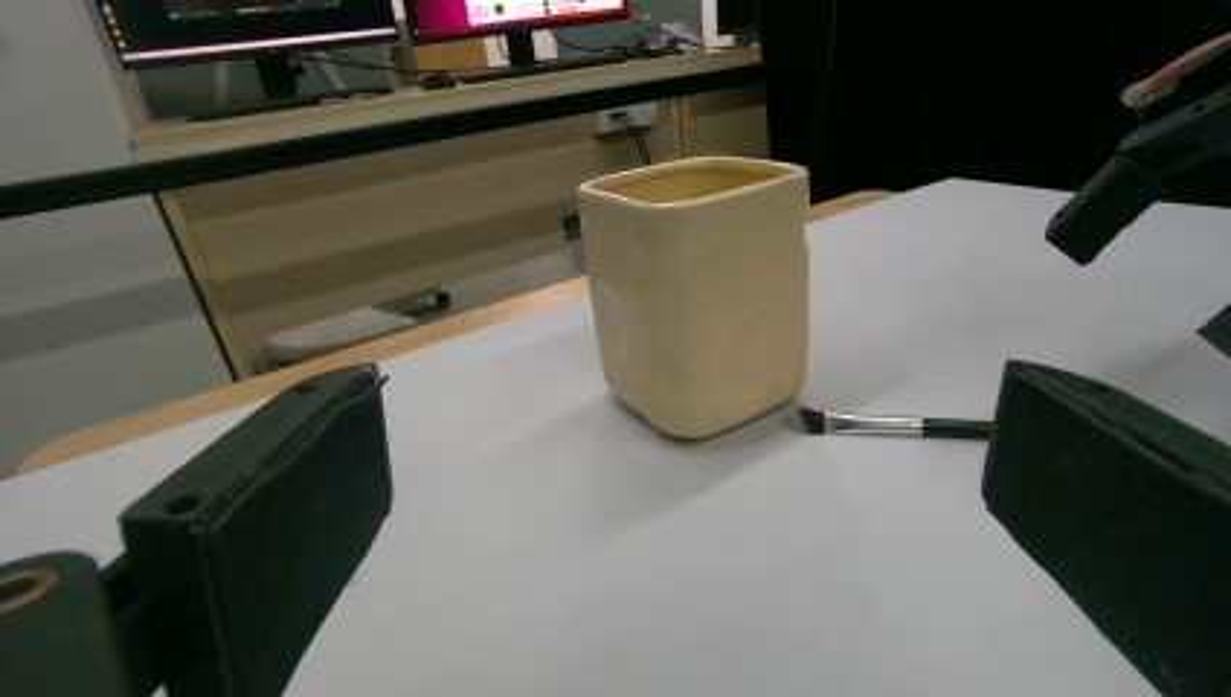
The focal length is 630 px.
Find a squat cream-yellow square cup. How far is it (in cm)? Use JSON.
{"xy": [689, 222], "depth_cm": 23.5}
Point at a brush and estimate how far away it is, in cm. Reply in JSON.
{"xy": [814, 422], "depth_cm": 28.1}
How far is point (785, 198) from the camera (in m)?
0.253
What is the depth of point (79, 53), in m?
1.010
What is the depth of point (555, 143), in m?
1.513
